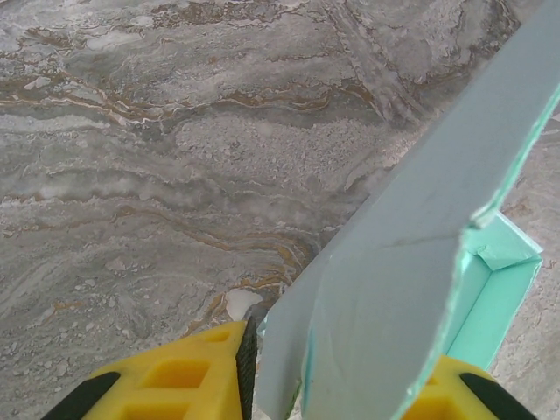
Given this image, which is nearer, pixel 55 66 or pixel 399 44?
pixel 55 66

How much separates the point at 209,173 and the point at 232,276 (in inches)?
2.82

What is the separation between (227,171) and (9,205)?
131 mm

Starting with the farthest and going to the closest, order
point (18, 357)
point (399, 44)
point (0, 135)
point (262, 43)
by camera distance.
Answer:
point (399, 44)
point (262, 43)
point (0, 135)
point (18, 357)

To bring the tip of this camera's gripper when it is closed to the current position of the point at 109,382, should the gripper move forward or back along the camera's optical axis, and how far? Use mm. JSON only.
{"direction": "back", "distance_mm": 33}

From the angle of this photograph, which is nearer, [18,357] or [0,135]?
[18,357]

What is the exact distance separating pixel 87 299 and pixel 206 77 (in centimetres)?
17.7

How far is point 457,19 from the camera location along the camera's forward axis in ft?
1.185

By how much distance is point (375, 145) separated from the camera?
0.894 ft

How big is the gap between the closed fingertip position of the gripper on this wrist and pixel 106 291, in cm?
14.3

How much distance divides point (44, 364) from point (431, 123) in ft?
1.039

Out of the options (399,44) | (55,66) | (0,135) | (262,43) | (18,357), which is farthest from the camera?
(399,44)

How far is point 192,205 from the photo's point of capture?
0.731ft

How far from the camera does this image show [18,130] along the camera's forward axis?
218 millimetres

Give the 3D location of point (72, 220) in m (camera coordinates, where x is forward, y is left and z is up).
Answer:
(0.204, 0.127, -0.006)

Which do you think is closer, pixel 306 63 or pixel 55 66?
pixel 55 66

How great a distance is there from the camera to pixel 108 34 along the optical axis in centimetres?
26.1

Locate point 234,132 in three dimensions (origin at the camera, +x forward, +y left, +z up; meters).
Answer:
(0.250, 0.037, 0.057)

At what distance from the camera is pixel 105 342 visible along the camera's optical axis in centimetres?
18.3

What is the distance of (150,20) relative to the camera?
275 mm

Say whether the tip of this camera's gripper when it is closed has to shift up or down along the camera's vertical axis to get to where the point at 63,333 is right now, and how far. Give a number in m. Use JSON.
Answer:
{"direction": "down", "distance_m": 0.031}

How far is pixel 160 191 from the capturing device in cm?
22.2

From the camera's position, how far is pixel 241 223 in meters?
0.225

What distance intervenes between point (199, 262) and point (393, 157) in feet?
0.552

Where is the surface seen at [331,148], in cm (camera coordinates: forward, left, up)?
(26.2, -3.6, 4.7)

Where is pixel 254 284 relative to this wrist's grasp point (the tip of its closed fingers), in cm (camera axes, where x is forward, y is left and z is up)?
(11.8, 2.0, -1.1)

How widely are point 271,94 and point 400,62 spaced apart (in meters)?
0.134
